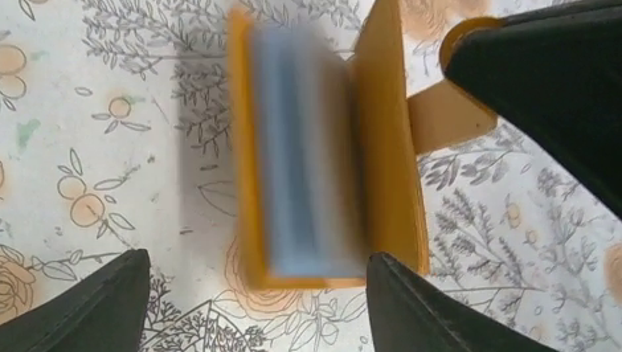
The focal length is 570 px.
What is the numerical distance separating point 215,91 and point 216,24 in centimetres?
3.0

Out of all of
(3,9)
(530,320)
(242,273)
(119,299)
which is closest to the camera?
(119,299)

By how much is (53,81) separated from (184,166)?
0.191 ft

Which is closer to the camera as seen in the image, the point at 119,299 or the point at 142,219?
the point at 119,299

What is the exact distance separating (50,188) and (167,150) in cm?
4.7

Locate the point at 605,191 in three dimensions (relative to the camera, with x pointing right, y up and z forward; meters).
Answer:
(0.070, -0.004, 0.141)

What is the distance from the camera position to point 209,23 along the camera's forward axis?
24.4cm

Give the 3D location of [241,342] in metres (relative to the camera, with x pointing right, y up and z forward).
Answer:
(-0.028, -0.067, 0.227)

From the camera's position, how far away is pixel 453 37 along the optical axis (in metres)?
0.160

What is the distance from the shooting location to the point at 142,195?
21.5 centimetres

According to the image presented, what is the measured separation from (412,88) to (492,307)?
0.124 meters

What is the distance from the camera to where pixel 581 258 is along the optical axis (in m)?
0.356

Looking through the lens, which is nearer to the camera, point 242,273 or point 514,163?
point 242,273

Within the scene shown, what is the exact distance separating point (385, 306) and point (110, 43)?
0.153m

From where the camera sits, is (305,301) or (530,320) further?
(530,320)

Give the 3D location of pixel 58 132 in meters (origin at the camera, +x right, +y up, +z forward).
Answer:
(-0.092, 0.016, 0.202)

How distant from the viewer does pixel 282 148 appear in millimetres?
233

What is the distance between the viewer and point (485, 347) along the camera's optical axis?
8.8 centimetres

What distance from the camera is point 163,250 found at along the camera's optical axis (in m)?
0.215

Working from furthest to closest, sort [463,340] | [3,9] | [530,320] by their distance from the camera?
1. [530,320]
2. [3,9]
3. [463,340]

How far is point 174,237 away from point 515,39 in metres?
0.141

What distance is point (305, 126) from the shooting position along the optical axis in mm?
238

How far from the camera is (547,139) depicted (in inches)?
5.79
